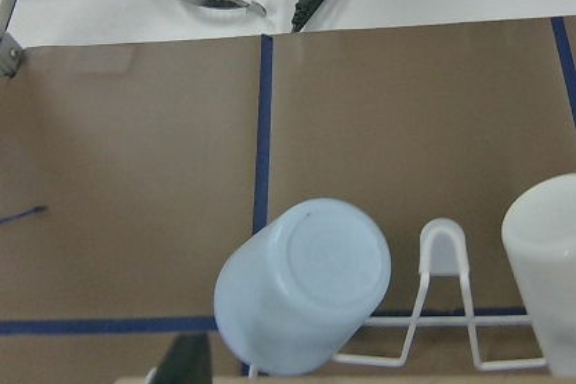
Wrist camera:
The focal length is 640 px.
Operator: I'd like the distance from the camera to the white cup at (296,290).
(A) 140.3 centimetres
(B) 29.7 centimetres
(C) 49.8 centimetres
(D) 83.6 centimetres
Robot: (B)
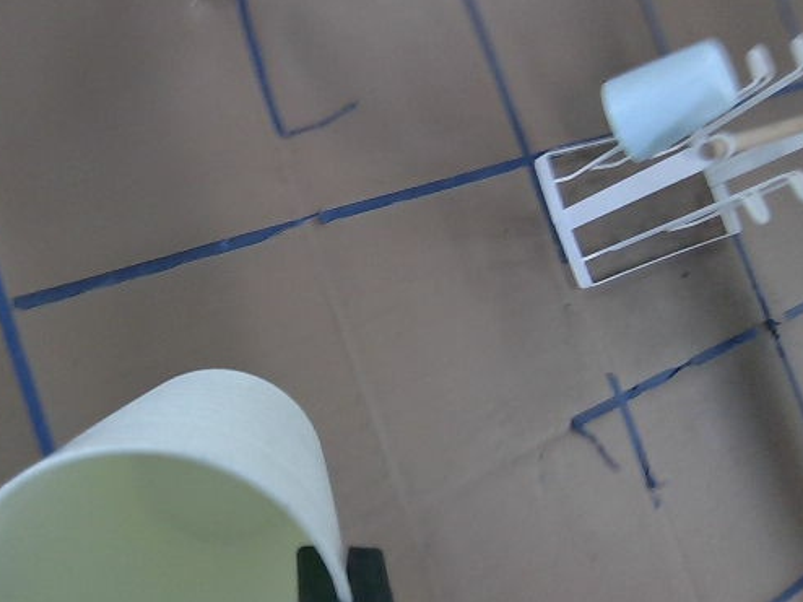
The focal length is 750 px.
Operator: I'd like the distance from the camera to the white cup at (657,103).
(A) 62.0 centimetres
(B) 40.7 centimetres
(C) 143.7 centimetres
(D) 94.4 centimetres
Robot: (A)
